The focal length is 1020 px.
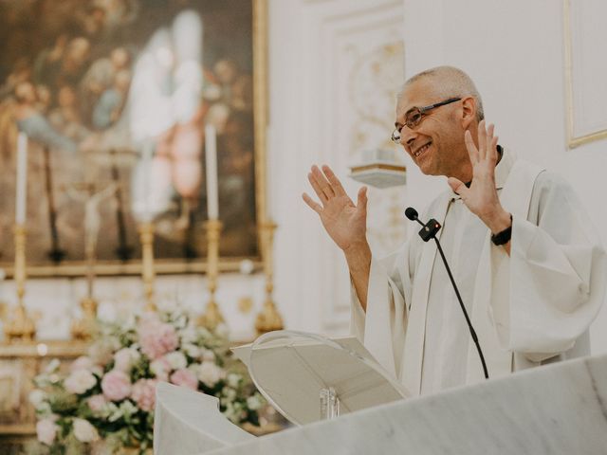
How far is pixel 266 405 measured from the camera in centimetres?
535

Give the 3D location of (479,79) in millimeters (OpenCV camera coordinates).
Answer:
(821, -693, 4754)

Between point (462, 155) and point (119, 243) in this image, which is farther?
point (119, 243)

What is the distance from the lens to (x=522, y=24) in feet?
15.0

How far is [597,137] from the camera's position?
4023 mm

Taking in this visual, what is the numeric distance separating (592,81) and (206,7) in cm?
420

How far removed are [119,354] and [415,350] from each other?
5.53 ft

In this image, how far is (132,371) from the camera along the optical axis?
4.59 meters

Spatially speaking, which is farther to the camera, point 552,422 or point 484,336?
point 484,336

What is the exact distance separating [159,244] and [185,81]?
128cm

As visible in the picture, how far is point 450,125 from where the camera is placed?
338cm

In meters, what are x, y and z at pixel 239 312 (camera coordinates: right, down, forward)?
(-0.46, 0.61, 7.26)

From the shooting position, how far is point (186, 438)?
2.16m

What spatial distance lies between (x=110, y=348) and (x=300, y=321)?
2.54 metres

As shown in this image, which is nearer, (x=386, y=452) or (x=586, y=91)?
(x=386, y=452)

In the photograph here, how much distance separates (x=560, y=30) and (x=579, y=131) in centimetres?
49

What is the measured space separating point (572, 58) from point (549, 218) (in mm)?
1353

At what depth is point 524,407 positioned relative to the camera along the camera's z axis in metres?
1.69

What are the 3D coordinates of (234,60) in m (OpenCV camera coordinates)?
(-0.52, -1.26, 7.66)

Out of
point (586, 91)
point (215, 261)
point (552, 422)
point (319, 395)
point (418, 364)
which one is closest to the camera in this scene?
point (552, 422)

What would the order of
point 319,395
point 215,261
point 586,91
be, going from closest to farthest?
point 319,395
point 586,91
point 215,261

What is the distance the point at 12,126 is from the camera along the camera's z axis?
25.7 feet

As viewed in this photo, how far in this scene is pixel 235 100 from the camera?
762 centimetres
